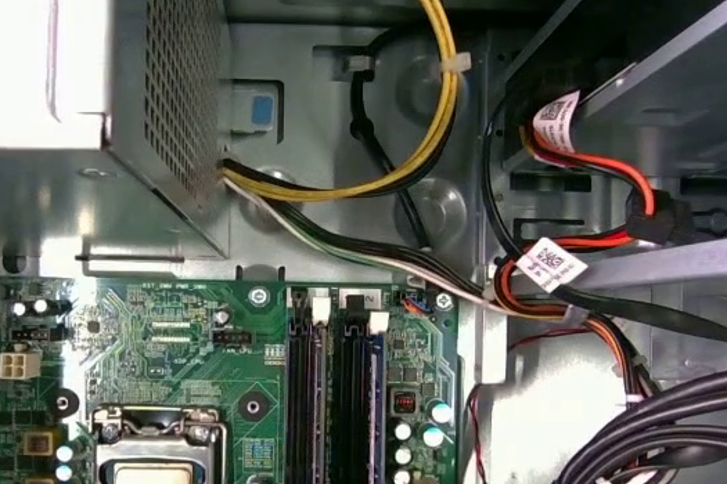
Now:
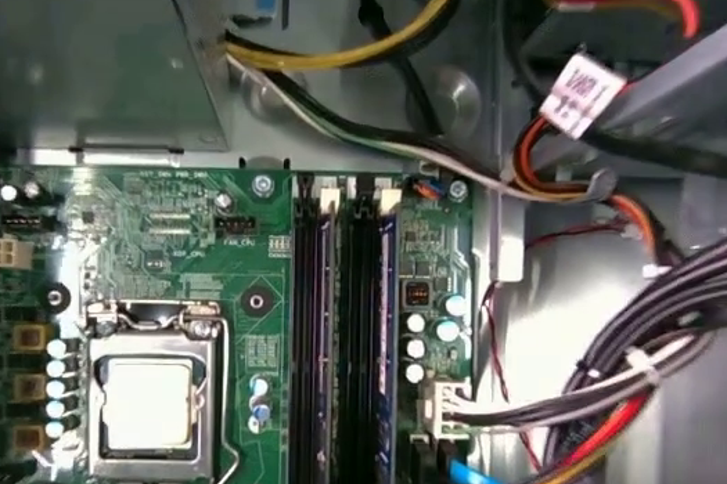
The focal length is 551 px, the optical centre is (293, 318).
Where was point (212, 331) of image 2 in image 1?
[211, 436]
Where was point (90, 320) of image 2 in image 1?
[96, 425]
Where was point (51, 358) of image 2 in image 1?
[60, 463]
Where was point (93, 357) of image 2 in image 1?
[99, 461]
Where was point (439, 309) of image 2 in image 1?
[426, 413]
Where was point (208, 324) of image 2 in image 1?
[207, 429]
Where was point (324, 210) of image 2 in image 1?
[316, 322]
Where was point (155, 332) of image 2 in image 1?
[157, 438]
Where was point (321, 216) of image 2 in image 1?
[314, 330]
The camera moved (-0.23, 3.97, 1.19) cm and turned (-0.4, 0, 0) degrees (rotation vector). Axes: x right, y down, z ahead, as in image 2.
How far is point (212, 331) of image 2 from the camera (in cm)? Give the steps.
In image 1: (211, 436)
Lens distortion: small
Without the rotation = (211, 436) rotated by (0.4, 0, 0) degrees = (211, 432)
Parallax in y = 432 - 331 = 101 px
Pixels from centre = 432 - 318 = 114 px
Depth = (focal length × move down - pixels from centre × move ahead) / parallax = (551 × 3.97 - 114 × 1.19) / 101 = (2187.47 - 135.66) / 101 = 2051.81 / 101 = 20.3 cm
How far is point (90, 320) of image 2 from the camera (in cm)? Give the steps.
In image 1: (96, 425)
Lens distortion: small
Without the rotation = (96, 425) rotated by (0.4, 0, 0) degrees = (96, 421)
Parallax in y = 421 - 320 = 101 px
Pixels from centre = 421 - 318 = 103 px
Depth = (focal length × move down - pixels from centre × move ahead) / parallax = (551 × 3.97 - 103 × 1.19) / 101 = (2187.47 - 122.57) / 101 = 2064.9 / 101 = 20.4 cm
